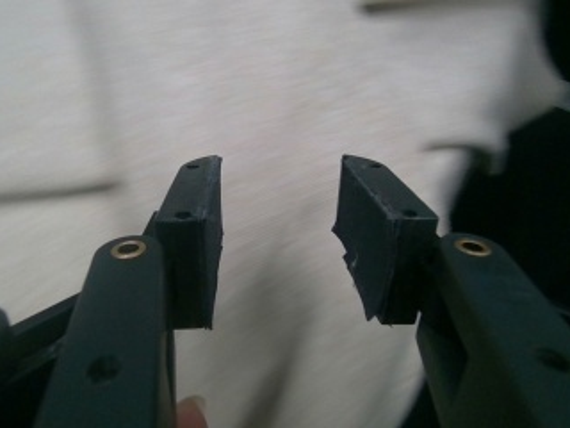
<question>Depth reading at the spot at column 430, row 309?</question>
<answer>That's 8.2 cm.</answer>
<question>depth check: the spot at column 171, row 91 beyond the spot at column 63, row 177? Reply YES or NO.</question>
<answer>YES</answer>
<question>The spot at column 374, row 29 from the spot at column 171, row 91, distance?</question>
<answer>Somewhere around 11.7 cm.</answer>
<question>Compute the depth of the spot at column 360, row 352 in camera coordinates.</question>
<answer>Its depth is about 12.3 cm.</answer>
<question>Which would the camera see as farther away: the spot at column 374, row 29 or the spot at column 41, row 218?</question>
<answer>The more distant is the spot at column 374, row 29.</answer>
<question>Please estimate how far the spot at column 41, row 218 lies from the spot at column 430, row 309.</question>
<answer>Straight line: 13.1 cm.</answer>
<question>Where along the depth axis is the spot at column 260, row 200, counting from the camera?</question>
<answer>14.7 cm from the camera.</answer>
